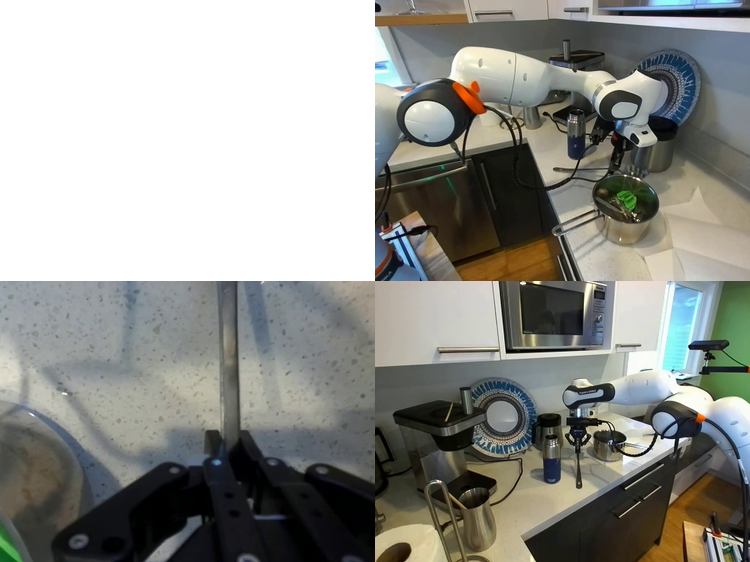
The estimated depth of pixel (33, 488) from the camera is 5.0 inches.
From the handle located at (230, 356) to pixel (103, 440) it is 4.2 inches.
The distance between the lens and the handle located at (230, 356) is 6.2 inches.
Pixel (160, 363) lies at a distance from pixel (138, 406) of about 1.3 inches.
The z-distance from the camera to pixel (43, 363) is 7.6 inches.
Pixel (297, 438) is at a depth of 8.4 inches.
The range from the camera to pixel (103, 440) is 8.1 inches.
